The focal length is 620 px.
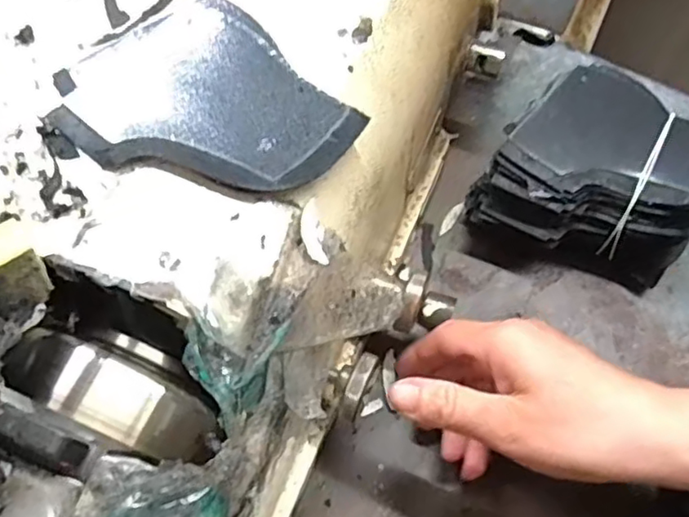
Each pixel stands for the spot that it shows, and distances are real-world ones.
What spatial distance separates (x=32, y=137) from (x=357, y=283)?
156 mm

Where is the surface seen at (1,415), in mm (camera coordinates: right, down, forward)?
(-111, 51, 201)

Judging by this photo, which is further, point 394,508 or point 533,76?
point 533,76

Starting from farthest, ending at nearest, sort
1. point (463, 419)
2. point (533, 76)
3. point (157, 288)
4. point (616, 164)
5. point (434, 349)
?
point (533, 76)
point (616, 164)
point (434, 349)
point (463, 419)
point (157, 288)

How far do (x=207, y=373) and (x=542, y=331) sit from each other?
15.0 centimetres

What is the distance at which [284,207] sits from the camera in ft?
0.858

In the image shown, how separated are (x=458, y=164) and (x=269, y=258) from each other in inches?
8.50

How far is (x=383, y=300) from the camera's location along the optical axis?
0.293 metres

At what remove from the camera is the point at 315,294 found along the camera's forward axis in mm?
258

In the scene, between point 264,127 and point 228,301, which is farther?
point 264,127

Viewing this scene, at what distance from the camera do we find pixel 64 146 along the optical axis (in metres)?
0.271

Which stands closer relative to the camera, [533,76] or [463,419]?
[463,419]

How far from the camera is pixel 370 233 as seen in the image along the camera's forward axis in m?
0.315

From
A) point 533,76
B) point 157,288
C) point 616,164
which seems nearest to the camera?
point 157,288

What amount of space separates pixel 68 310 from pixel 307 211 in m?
0.109

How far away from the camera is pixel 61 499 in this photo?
208 millimetres

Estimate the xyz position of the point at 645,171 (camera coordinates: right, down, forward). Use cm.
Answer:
(17.1, -4.9, 35.2)

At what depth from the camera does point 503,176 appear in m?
0.358

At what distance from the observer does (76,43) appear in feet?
0.983

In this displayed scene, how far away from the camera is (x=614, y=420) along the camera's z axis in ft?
0.823

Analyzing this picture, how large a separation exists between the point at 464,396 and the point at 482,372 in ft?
0.085

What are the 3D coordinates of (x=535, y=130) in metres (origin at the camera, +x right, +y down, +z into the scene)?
(0.110, -0.074, 0.358)

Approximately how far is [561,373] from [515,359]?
0.064 feet
